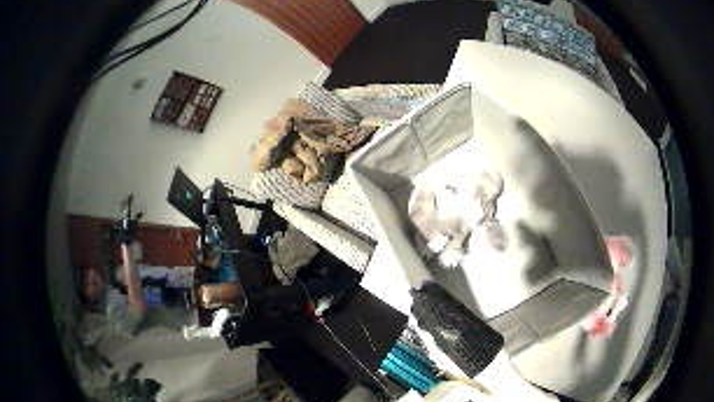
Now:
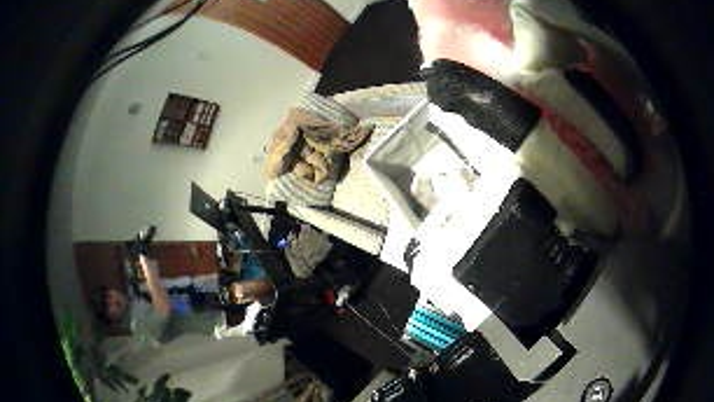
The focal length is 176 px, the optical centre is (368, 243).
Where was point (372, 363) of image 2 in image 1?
[347, 377]
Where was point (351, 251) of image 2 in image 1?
[335, 261]
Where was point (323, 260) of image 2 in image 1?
[306, 265]
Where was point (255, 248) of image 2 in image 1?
[231, 248]
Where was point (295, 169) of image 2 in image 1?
[283, 165]
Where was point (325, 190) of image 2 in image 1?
[314, 191]
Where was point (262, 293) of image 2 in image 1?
[231, 299]
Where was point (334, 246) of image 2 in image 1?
[320, 252]
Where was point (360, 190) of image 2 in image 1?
[352, 196]
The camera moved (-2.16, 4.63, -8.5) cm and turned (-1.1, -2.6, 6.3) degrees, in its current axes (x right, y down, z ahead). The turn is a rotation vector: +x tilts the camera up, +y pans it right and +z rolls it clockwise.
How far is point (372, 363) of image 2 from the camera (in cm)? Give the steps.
Same point in image 1: (347, 377)
Lens distortion: too large to triangulate
Depth ≈ 138.5 cm
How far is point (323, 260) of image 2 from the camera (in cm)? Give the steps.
Same point in image 1: (306, 265)
Lens distortion: small
Corrected for the turn = (306, 265) rotated by (1.1, 2.6, -6.3) degrees = (318, 267)
Disparity in y = 267 − 260 = 7 px, too small to triangulate
Depth ≈ 127.9 cm
